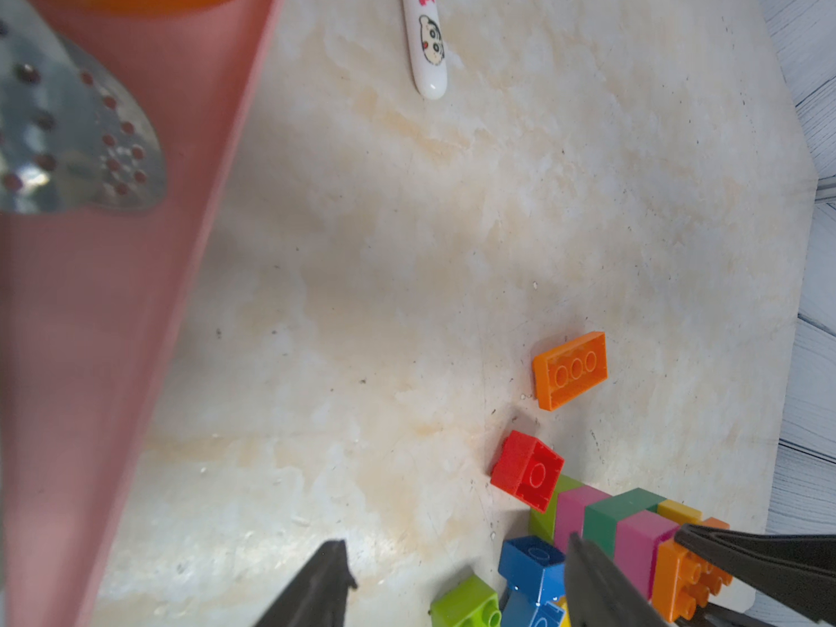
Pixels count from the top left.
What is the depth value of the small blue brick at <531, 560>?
The small blue brick at <531, 560> is at a depth of 21.6 centimetres.
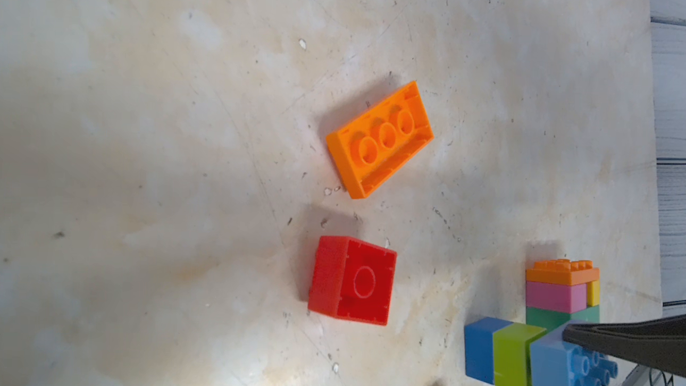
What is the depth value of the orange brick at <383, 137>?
The orange brick at <383, 137> is at a depth of 18.1 centimetres.
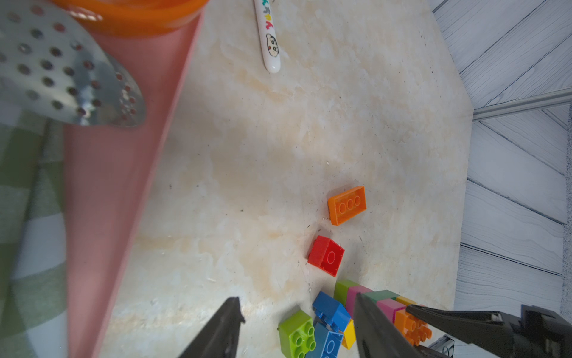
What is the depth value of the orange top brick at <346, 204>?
The orange top brick at <346, 204> is at a depth of 25.0 centimetres.
